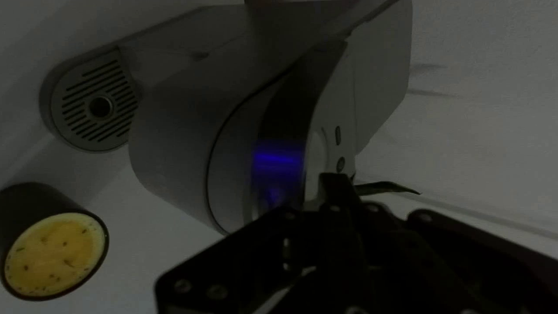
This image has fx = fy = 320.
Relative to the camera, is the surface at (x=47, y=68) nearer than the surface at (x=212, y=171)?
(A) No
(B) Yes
(A)
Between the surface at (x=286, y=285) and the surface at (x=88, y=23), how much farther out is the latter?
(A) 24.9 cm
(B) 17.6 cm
(A)
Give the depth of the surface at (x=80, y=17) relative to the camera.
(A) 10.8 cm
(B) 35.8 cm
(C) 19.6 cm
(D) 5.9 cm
(B)
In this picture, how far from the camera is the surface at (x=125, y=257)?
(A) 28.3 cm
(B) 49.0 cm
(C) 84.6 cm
(B)
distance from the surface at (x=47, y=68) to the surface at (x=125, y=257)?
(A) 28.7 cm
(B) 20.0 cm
(A)
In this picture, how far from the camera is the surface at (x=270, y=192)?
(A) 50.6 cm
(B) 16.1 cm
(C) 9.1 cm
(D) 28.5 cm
(B)
